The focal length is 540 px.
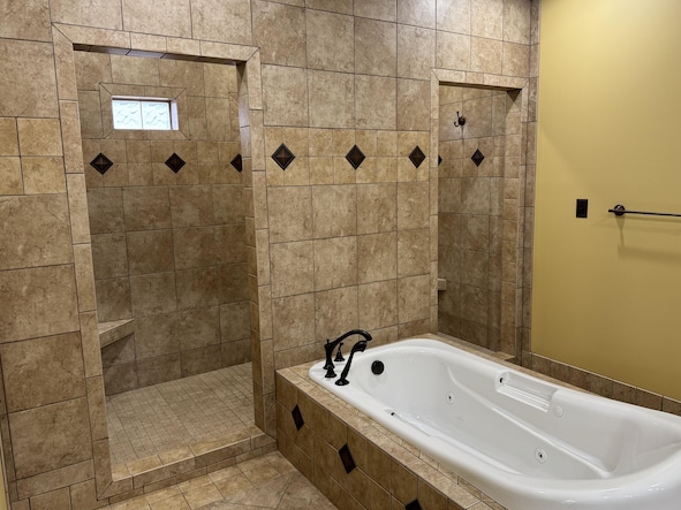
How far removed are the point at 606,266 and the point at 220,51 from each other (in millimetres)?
2470

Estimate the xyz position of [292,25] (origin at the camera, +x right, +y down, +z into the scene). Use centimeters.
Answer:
(-25, -118, 275)

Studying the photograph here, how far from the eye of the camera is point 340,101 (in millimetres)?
2947

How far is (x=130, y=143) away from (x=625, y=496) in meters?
3.36

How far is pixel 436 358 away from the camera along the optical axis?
3072 millimetres

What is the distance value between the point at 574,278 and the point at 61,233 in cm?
289

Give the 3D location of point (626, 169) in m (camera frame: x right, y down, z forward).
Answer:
(1.61, -0.48, 3.02)

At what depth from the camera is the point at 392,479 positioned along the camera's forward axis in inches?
80.6

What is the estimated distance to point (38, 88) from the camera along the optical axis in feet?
7.22

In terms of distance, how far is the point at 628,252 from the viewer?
305cm

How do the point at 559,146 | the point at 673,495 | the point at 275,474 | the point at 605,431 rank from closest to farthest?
the point at 673,495, the point at 605,431, the point at 275,474, the point at 559,146

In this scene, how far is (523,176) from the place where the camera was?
361 cm

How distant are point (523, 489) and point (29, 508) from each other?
2076 millimetres

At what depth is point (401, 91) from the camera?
123 inches

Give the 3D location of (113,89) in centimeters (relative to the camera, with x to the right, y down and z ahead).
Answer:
(-149, -109, 353)

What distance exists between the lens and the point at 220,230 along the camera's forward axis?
13.2 feet

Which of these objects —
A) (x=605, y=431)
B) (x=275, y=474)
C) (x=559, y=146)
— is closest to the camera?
(x=605, y=431)

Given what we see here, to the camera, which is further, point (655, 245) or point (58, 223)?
point (655, 245)

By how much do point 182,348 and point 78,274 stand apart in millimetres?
1705

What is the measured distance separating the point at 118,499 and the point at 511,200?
2.90 metres

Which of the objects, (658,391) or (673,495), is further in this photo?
(658,391)

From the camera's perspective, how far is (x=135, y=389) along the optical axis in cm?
380
